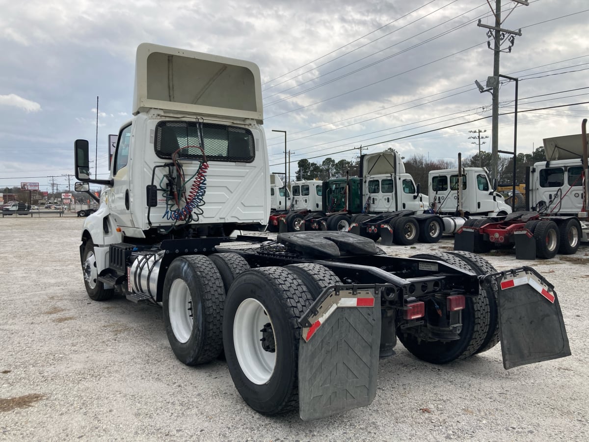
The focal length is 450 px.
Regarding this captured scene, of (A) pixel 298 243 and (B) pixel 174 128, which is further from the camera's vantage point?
(B) pixel 174 128

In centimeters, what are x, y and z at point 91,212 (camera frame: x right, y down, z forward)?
(-348, -14, 773)

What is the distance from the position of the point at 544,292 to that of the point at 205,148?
13.3 feet

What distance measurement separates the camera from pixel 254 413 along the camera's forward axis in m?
3.17

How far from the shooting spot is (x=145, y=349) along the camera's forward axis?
4.66m

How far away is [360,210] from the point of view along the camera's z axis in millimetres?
20000

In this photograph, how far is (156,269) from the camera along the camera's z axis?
5008 millimetres

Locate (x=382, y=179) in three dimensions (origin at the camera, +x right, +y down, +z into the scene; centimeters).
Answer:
(365, -170, 1870)

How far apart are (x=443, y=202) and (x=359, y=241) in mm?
15125

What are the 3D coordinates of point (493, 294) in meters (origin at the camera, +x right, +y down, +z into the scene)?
(1.65, 0.62, 3.76)

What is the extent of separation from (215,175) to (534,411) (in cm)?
420

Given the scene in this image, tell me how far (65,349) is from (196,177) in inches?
93.6

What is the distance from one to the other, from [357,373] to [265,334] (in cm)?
71

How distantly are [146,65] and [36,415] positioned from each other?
398 centimetres

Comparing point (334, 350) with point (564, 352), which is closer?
point (334, 350)

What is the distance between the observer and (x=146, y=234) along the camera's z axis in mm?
5789

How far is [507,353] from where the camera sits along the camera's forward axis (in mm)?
3312

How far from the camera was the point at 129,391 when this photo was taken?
358cm

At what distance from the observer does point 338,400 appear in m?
2.75

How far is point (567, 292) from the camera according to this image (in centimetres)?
732

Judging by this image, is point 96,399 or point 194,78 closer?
point 96,399

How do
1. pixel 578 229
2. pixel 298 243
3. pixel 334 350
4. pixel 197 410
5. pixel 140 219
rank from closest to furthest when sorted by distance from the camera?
pixel 334 350, pixel 197 410, pixel 298 243, pixel 140 219, pixel 578 229

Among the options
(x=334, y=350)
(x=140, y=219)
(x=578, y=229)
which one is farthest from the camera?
(x=578, y=229)
